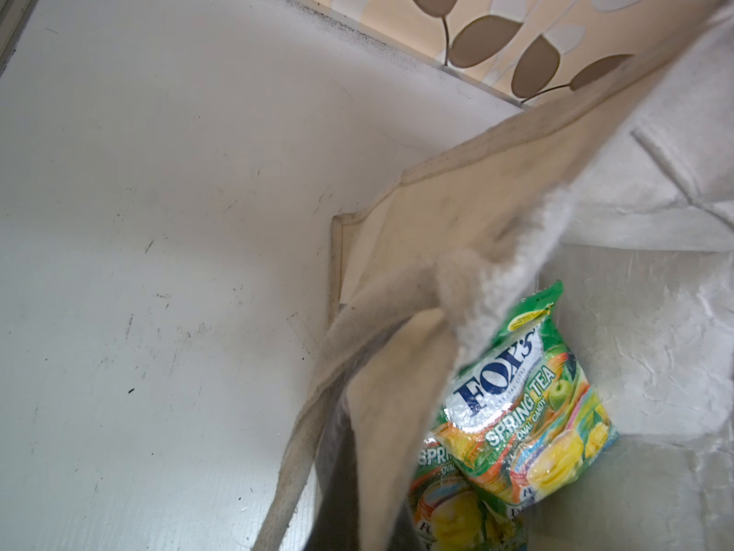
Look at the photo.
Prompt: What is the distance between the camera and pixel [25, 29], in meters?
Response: 0.288 m

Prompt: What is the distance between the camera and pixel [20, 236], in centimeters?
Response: 25.2 cm

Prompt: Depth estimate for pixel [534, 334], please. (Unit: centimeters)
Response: 21.3 cm

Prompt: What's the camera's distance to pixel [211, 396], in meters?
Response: 0.274 m

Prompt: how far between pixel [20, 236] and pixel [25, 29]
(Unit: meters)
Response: 0.192 m

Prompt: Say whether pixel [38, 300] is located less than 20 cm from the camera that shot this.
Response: no

